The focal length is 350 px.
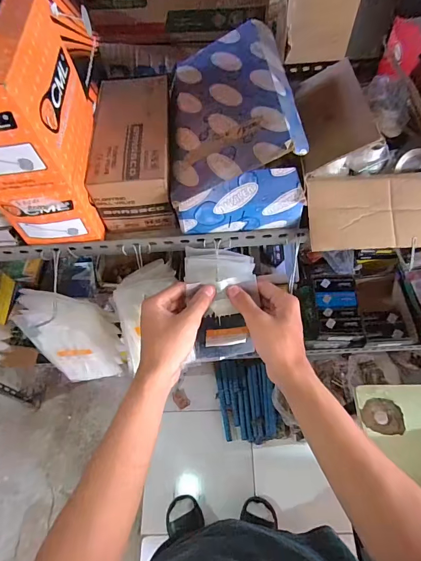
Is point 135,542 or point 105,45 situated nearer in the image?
point 105,45

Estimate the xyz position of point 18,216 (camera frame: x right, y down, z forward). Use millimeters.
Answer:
(-255, -85, 465)

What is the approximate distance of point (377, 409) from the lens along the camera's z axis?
694 millimetres

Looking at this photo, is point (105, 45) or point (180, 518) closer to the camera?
point (105, 45)

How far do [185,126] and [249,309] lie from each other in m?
0.288

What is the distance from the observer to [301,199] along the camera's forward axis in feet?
1.554

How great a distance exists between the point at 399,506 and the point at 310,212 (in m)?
0.360

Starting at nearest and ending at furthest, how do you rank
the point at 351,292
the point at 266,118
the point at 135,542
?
the point at 266,118, the point at 351,292, the point at 135,542

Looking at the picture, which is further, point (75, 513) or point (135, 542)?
point (135, 542)

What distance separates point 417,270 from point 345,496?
904mm

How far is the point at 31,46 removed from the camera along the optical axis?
36.2 cm

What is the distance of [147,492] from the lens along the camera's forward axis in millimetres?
1278

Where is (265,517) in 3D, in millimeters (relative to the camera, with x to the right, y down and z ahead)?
(185, 804, 1186)

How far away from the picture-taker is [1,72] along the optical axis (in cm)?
31.5

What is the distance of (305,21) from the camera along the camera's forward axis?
45.42 inches

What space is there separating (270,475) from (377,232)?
1070 millimetres

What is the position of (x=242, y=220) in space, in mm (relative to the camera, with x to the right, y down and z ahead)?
(46, -86, 501)

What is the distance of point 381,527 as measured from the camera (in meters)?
0.333

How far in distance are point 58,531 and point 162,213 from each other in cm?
39.5

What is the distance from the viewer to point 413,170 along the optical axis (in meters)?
0.525

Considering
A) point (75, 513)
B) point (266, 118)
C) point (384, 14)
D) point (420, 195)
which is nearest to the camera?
point (75, 513)

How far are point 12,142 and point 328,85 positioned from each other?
45.7 cm

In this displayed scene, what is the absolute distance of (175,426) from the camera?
1377 millimetres
